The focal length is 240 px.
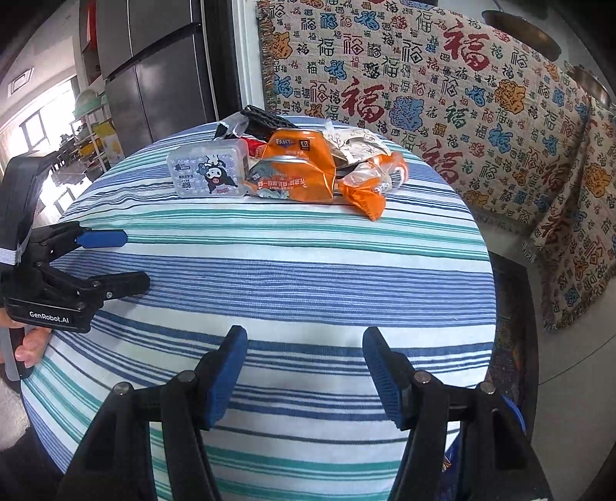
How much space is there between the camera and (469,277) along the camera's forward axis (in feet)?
0.554

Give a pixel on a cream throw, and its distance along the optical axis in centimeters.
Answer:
(442,96), 38.7 centimeters

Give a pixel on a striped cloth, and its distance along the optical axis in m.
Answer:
(292, 277), 0.171 m

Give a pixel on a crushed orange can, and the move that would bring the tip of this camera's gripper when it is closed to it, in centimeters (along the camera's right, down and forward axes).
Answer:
(298, 169), offset (-0.6, -12.0, 6.5)

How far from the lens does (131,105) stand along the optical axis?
0.668 meters

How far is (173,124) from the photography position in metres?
0.701

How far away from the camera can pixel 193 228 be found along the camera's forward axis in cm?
20.8

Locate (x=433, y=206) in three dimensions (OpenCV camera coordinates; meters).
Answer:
(0.145, -0.066, 0.232)

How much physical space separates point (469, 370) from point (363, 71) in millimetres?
633

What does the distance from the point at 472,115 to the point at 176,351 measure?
70.5cm

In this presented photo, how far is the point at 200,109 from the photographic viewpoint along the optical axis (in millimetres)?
620

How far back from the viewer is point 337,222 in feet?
0.682

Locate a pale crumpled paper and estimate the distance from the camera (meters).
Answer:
(354, 142), 0.247 meters

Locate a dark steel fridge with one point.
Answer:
[154,69]

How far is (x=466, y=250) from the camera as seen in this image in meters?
0.190

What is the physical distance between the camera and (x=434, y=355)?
130 millimetres

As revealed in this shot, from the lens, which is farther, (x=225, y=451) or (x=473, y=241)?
(x=473, y=241)

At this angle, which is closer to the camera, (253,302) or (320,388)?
(320,388)

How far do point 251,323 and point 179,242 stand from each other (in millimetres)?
111

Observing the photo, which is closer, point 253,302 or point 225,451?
point 225,451

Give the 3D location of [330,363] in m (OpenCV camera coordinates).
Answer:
(0.015, 0.057, 0.131)

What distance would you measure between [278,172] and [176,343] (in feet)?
0.530
